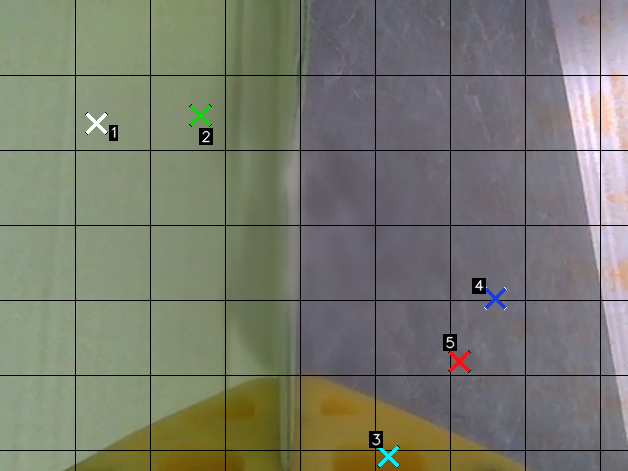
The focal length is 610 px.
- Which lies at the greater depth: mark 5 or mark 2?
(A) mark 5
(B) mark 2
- A
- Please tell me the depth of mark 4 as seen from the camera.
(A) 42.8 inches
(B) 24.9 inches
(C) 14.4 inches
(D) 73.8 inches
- C
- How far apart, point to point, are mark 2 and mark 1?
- 1.0 inches
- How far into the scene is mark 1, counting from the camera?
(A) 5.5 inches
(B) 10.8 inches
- A
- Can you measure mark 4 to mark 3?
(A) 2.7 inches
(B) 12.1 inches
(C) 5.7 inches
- B
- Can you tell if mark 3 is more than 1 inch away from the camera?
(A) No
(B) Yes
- B
